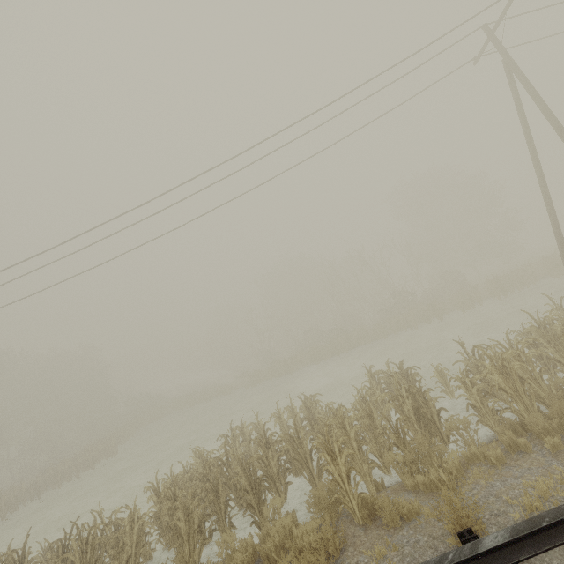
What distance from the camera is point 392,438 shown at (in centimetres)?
613

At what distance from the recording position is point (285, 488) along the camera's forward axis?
7.59m

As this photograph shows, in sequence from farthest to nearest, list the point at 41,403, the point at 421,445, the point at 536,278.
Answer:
the point at 41,403, the point at 536,278, the point at 421,445

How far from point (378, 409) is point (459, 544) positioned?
5.04 meters

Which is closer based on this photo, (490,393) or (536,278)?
(490,393)

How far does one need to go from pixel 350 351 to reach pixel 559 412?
24215 millimetres

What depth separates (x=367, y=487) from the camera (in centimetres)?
644

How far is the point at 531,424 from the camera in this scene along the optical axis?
570 cm

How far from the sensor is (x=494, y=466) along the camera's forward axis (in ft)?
17.4

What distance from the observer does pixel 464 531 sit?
128 inches

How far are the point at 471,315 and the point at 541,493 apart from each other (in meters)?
20.1

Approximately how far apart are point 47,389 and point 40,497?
71.4ft

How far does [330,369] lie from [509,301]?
14347mm

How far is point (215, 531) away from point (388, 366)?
288 inches

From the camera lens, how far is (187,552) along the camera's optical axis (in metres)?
6.20

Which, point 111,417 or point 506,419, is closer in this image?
point 506,419

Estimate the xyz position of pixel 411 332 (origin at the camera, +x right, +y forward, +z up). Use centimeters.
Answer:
(1153, 2519, -453)

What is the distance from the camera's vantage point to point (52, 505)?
18703mm

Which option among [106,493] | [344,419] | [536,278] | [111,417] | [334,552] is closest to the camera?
[334,552]

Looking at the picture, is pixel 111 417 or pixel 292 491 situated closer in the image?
pixel 292 491

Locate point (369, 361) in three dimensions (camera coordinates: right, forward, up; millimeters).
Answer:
(6559, 21094, -5966)
